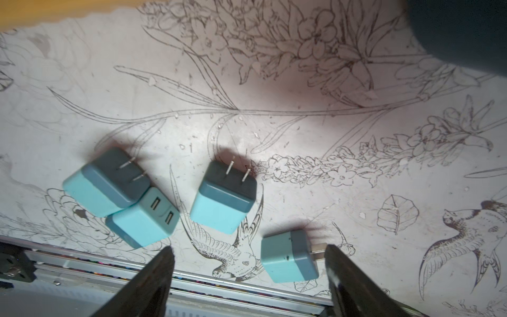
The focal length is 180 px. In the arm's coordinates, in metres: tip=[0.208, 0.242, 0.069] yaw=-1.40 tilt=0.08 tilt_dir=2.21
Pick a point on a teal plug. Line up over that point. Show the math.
Teal plug: at (224, 200)
Spot straight below the gripper: (255, 201)
Gap right in the picture ~ -0.022 m
Gap up in the picture ~ 0.004 m
Picture right, in the arm's axes = (cos(yaw), sin(yaw)) = (cos(-1.40), sin(-1.40)) = (0.170, -0.985)
Picture up, in the arm's axes = (-sin(yaw), cos(yaw)) = (0.985, 0.170)
Move = gap right * picture right + gap up * picture up = -0.022 * (0.170, -0.985) + 0.004 * (0.985, 0.170) = (0.000, 0.022) m
Target = tip + move = (0.208, 0.242) + (0.000, 0.022) = (0.208, 0.264) m
Distance to move = sqrt(0.000**2 + 0.022**2) = 0.022 m
Lined up before the move (within 0.02 m)? 0.022 >= 0.02, so no
